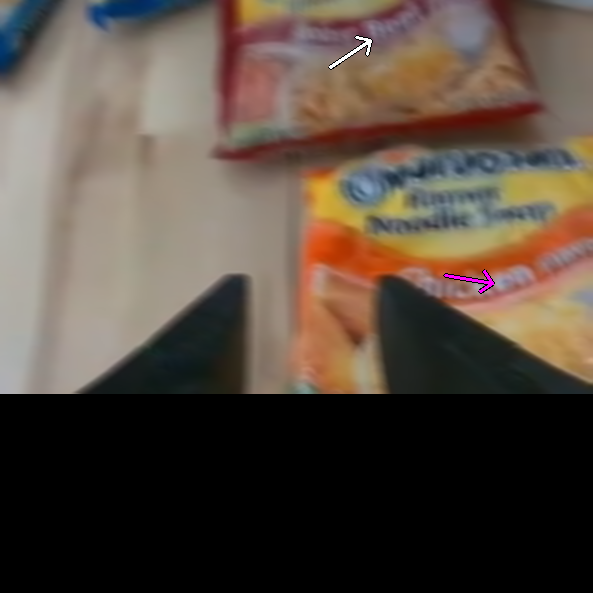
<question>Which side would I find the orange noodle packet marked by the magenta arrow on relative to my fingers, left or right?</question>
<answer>The orange noodle packet marked by the magenta arrow? right.</answer>
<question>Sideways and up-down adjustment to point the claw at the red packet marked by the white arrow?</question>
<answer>I'd say 3.8 cm right and 3.6 cm up.</answer>
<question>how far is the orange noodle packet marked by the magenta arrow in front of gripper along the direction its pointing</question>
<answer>7.8 cm or so.</answer>
